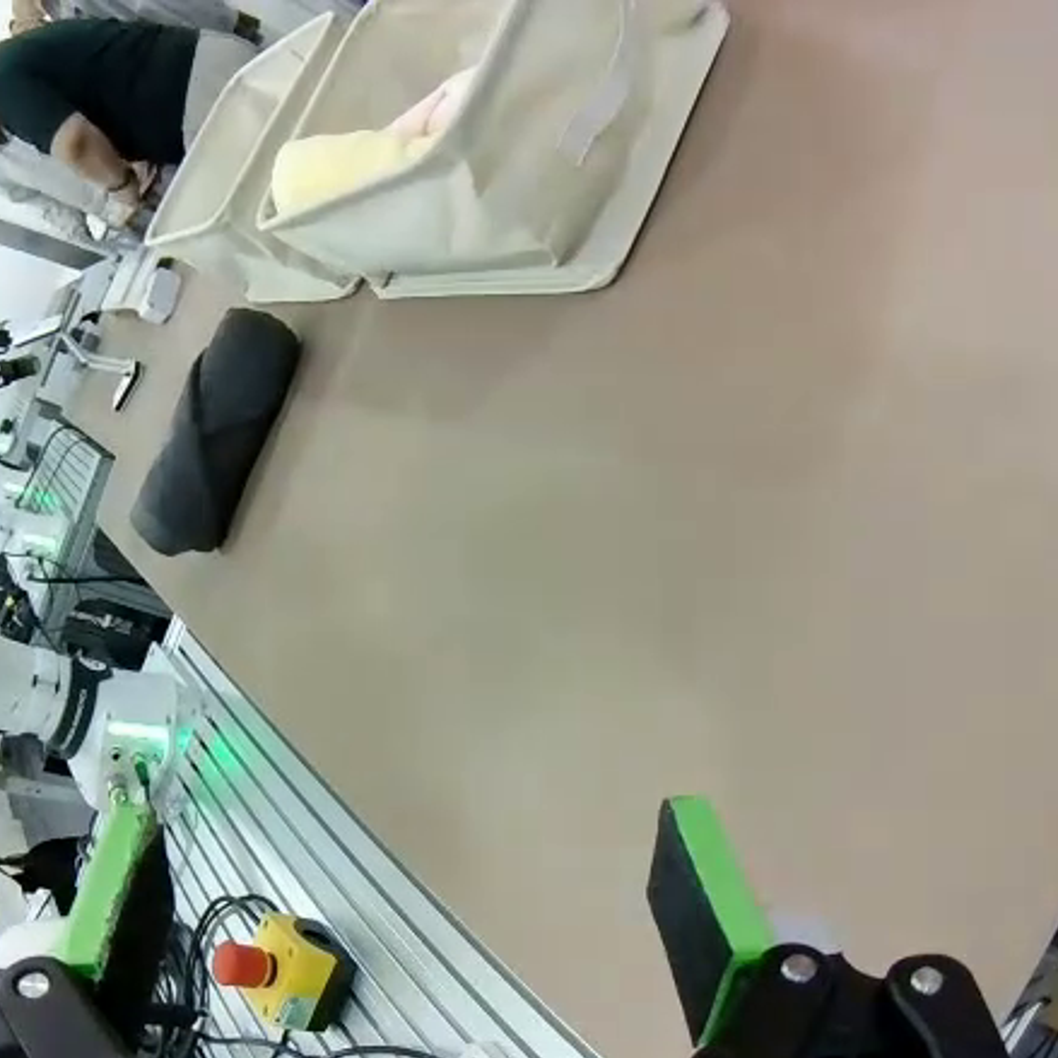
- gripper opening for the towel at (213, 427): 8.0 cm
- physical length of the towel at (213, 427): 22.8 cm
